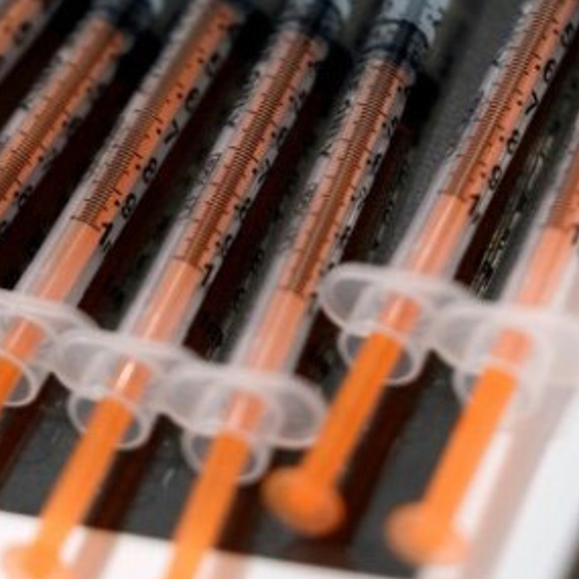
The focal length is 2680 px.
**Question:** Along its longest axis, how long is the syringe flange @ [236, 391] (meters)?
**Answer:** 0.020 meters

